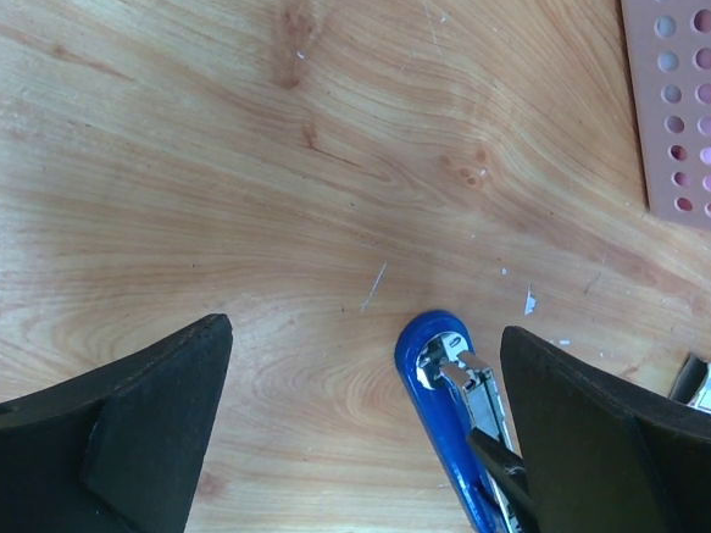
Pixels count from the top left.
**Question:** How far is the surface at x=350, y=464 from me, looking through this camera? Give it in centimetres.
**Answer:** Roughly 22.0 centimetres

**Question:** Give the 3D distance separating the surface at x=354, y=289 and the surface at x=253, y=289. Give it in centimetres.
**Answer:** Roughly 4.2 centimetres

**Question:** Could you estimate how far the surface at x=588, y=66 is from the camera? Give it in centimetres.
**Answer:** Roughly 21.8 centimetres

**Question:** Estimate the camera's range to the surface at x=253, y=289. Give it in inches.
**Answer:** Roughly 6.9 inches

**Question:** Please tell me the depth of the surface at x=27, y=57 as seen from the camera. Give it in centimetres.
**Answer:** Roughly 13.1 centimetres

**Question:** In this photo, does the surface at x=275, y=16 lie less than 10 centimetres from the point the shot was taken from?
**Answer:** No

